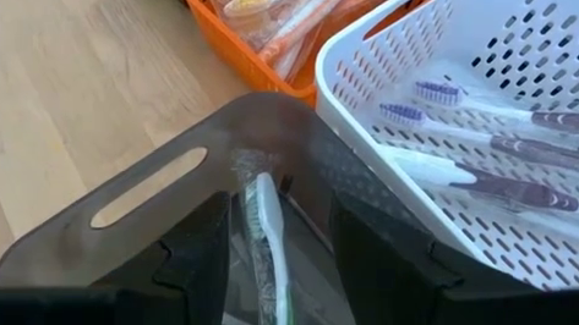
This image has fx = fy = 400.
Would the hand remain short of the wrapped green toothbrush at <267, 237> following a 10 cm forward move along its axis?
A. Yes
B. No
B.
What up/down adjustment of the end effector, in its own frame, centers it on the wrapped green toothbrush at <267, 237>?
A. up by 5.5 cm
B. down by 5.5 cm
B.
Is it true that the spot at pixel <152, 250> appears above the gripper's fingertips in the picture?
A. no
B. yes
A.
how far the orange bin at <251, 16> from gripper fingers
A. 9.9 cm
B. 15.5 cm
B.
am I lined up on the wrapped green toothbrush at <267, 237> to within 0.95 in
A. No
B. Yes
A.
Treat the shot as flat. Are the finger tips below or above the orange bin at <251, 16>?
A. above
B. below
B.
